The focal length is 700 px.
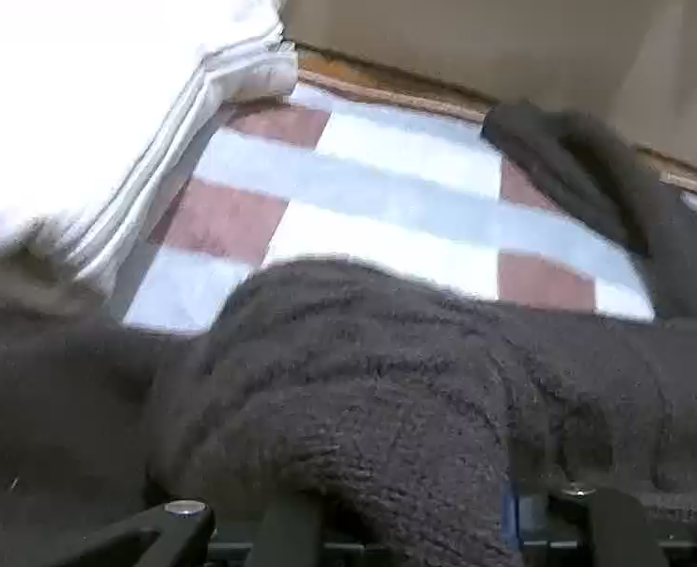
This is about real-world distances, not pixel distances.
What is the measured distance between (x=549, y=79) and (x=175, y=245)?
0.351 meters

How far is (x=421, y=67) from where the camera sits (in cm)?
60.0

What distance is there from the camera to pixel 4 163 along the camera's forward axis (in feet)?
1.037

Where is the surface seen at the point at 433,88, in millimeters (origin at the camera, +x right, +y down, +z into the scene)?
(71, -172, 604)

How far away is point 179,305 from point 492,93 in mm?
363

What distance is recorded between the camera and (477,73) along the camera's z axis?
58.4 centimetres

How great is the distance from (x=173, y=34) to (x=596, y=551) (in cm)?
45.4

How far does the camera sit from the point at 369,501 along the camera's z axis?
10.0cm

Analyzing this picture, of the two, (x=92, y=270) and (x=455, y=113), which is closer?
(x=92, y=270)

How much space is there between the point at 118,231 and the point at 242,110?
0.196 m

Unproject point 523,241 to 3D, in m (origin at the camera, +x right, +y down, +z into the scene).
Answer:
(0.112, -0.028, 0.445)

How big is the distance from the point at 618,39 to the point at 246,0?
29.6 cm

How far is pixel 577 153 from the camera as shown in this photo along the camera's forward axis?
516 millimetres

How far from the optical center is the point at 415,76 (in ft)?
2.002

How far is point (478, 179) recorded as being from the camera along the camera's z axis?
0.495 meters

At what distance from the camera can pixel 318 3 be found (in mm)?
604

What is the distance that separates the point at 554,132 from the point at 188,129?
11.07 inches

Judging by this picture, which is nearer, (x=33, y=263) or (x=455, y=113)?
(x=33, y=263)

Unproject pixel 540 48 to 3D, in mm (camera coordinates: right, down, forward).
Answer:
(154, -197, 550)

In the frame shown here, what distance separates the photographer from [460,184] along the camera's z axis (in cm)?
48.3
